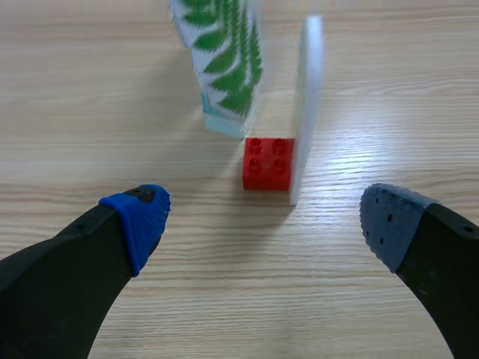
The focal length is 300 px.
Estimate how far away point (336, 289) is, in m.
0.180
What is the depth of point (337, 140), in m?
0.227
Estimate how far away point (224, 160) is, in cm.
22.2
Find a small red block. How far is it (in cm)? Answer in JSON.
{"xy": [268, 156], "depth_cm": 19.5}
